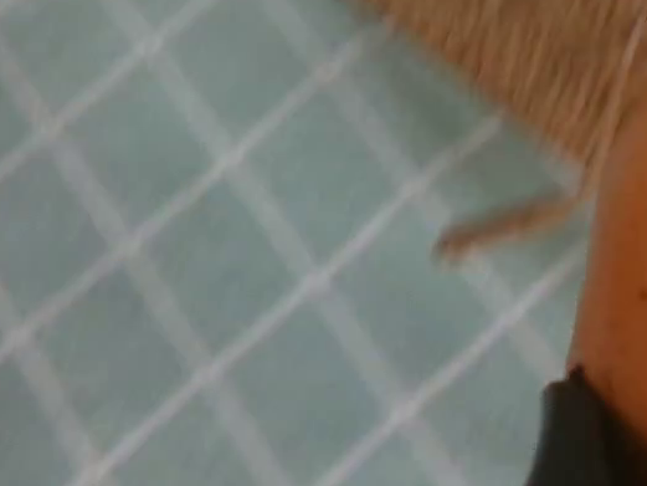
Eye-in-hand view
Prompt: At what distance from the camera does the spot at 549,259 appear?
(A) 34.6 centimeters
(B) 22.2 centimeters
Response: A

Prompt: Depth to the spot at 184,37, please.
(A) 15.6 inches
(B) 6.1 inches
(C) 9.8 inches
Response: A

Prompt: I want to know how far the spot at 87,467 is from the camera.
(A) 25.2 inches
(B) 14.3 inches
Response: B

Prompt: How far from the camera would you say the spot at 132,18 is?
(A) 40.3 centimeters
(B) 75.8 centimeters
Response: A

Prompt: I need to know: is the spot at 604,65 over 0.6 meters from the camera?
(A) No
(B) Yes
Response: A

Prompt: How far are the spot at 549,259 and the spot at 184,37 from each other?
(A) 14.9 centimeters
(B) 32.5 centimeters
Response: A

